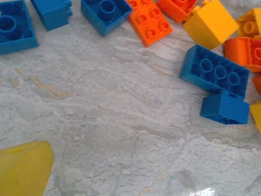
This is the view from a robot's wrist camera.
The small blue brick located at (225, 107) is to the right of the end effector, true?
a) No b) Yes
b) Yes
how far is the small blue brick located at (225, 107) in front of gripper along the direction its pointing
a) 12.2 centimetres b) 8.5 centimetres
b) 8.5 centimetres
